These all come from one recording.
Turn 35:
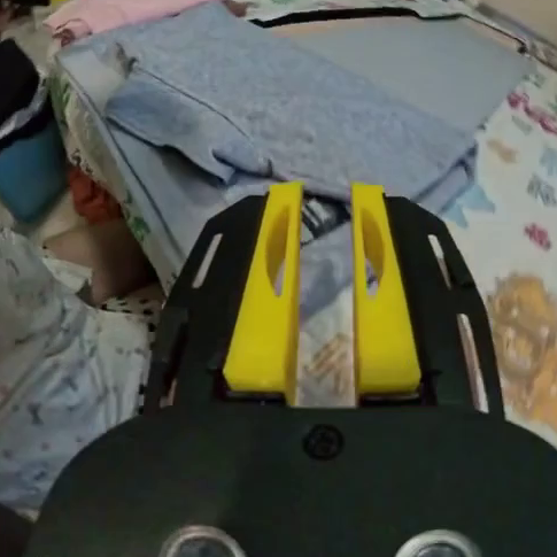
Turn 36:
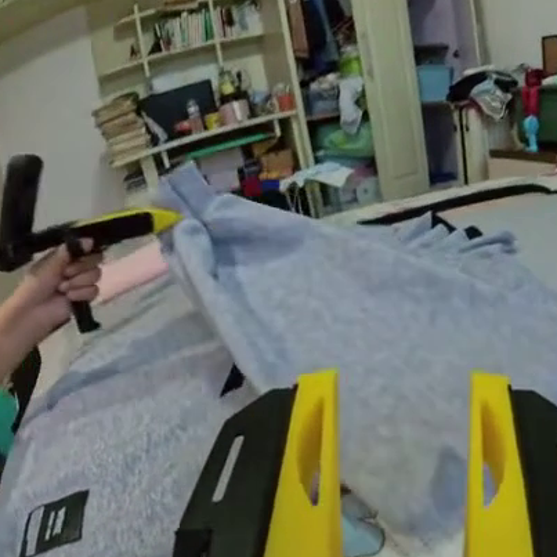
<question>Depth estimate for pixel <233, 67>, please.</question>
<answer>117.1 in</answer>
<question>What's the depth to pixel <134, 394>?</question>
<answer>15.9 in</answer>
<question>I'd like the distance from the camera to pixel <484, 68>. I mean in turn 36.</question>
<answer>83.0 in</answer>
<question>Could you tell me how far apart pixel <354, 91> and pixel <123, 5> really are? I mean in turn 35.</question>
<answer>20.9 in</answer>
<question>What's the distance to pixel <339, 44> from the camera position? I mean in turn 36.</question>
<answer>103.1 in</answer>
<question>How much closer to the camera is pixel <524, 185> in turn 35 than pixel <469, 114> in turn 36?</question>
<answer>68.0 in</answer>
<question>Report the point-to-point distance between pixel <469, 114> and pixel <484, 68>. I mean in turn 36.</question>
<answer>13.4 in</answer>
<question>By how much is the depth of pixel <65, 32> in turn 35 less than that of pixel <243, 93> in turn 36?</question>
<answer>92.3 in</answer>
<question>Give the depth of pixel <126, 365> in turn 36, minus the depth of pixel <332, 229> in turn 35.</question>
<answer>6.0 in</answer>
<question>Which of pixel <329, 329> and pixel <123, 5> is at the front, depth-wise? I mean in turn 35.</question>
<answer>pixel <329, 329></answer>
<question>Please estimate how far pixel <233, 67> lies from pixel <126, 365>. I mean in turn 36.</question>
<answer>120.0 in</answer>
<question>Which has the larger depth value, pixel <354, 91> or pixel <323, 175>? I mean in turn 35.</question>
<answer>pixel <354, 91></answer>
